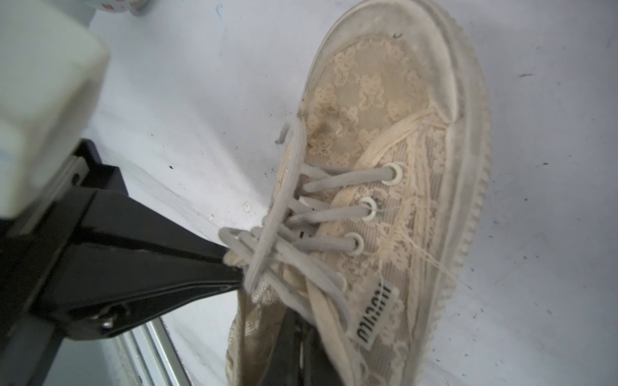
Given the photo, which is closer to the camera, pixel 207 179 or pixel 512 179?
pixel 512 179

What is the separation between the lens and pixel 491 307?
5.58 inches

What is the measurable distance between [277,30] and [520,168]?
0.23 meters

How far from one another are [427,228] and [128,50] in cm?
43.1

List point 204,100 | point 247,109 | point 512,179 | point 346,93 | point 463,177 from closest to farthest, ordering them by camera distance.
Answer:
point 463,177
point 346,93
point 512,179
point 247,109
point 204,100

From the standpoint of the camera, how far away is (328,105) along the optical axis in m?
0.12

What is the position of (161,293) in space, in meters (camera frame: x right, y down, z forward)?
(-0.058, 0.039, 0.090)

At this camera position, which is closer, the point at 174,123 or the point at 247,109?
the point at 247,109

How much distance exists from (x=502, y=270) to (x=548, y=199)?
0.160 feet

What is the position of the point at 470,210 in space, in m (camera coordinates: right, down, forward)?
(0.063, 0.006, 0.080)

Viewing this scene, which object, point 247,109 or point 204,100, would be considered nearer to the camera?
point 247,109

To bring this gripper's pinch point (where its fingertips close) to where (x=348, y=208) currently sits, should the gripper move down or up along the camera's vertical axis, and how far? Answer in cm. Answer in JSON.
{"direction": "up", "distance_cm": 4.4}

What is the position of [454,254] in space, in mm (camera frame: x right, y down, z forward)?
(57, 21, 80)

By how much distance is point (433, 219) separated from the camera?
0.266 ft

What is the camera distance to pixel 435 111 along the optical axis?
85 mm

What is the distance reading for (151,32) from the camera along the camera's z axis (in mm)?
296

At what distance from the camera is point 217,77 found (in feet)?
0.80

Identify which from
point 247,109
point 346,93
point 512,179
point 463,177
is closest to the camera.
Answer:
point 463,177

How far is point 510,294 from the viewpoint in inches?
5.45

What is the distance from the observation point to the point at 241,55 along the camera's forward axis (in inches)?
9.17

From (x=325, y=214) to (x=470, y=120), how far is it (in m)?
0.06

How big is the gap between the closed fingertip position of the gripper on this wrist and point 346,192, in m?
0.06

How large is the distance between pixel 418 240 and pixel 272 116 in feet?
0.57

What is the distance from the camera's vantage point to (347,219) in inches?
3.68

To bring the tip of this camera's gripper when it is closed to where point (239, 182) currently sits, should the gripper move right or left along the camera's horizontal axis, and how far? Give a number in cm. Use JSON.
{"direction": "left", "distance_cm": 6.4}

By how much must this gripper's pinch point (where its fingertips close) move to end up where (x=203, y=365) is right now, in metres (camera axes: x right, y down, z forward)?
(-0.106, 0.125, 0.140)

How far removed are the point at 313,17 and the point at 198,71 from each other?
0.478 ft
